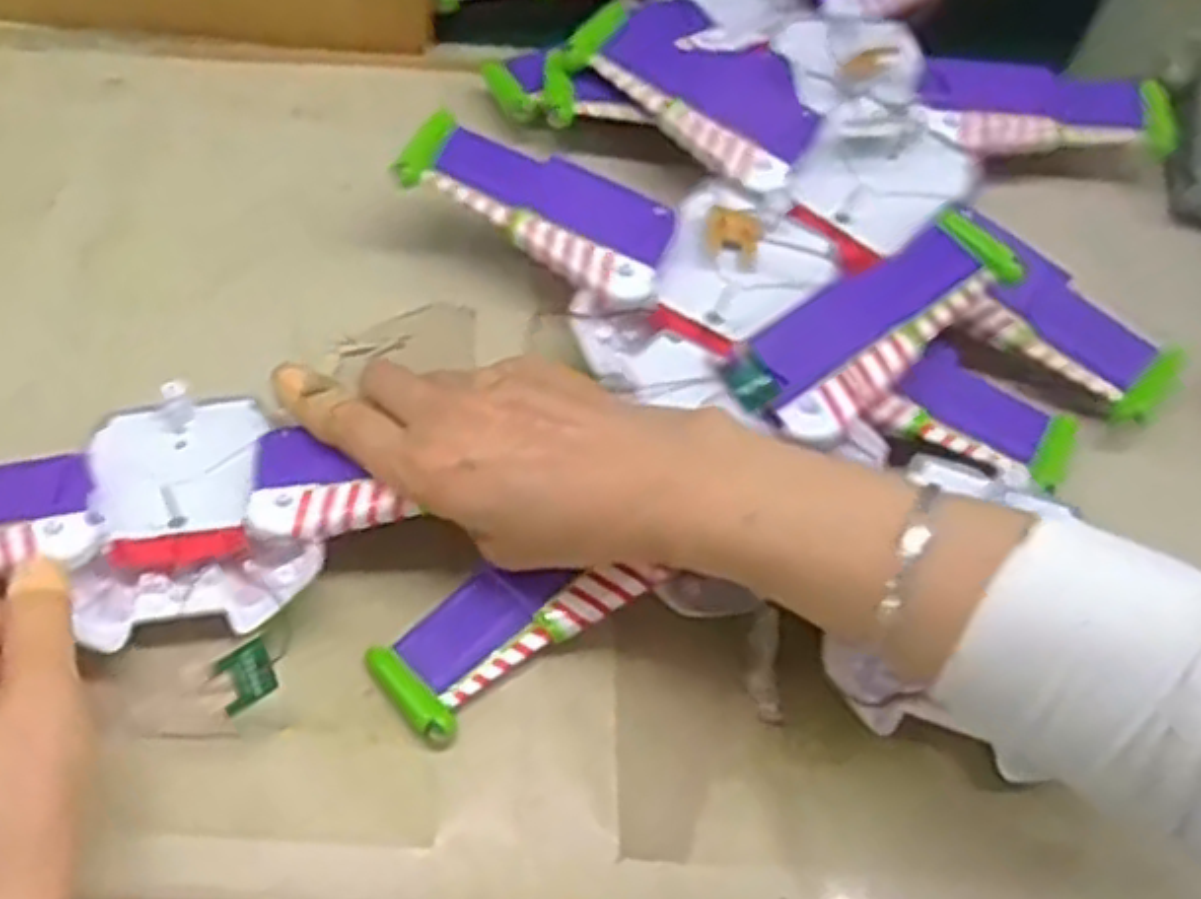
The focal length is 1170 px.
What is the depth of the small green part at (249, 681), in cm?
38.6
